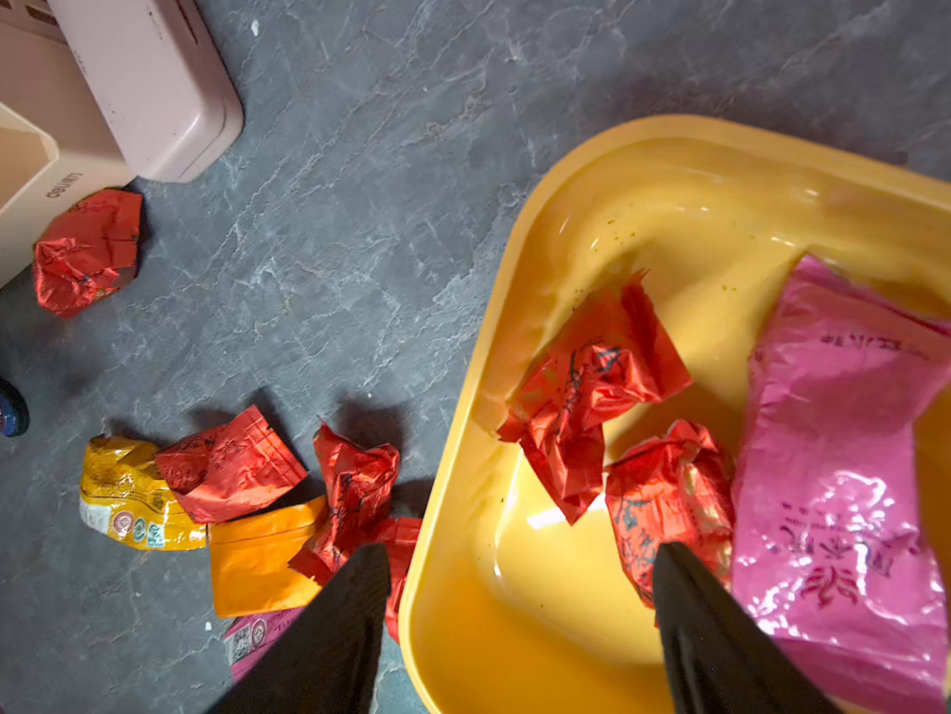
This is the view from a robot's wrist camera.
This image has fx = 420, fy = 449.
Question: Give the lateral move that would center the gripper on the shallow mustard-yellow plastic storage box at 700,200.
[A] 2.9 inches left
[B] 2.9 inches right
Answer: [B] 2.9 inches right

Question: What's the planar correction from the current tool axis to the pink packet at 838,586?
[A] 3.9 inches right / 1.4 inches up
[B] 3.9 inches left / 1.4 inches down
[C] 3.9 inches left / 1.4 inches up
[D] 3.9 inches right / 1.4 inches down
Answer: [D] 3.9 inches right / 1.4 inches down

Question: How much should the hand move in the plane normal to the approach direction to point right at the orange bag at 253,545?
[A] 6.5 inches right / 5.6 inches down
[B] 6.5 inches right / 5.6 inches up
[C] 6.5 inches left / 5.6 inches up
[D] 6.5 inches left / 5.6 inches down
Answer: [D] 6.5 inches left / 5.6 inches down

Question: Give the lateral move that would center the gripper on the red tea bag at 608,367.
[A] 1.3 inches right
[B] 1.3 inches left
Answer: [A] 1.3 inches right

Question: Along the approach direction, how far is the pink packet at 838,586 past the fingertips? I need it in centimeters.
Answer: 2.1 centimeters.

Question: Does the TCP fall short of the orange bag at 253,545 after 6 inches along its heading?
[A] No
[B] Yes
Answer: [A] No

